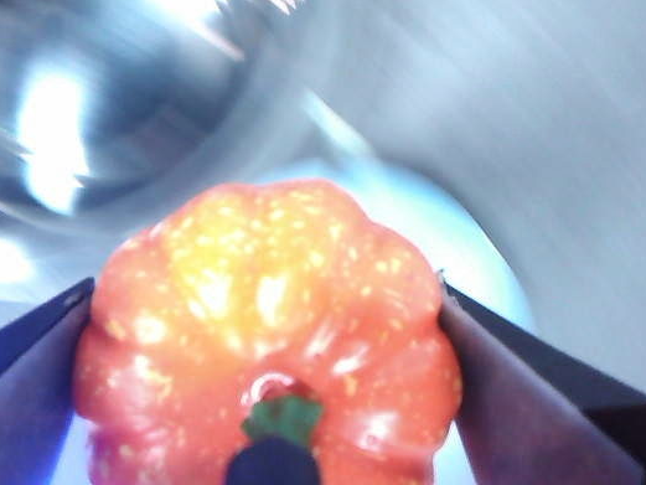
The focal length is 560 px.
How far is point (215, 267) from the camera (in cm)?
11.0
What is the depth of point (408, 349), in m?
0.113
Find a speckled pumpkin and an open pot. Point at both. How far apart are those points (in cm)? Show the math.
Speckled pumpkin: pixel (267, 324), depth ≈ 10.5 cm
Open pot: pixel (94, 89), depth ≈ 32.1 cm
Offset in the image plane ≈ 12.7 cm
Depth offset = 32.1 − 10.5 = 21.6 cm
Total distance = √(offset in the image plane² + depth offset²) = √(12.7² + 21.6²) = 25.1 cm
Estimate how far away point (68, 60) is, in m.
0.316
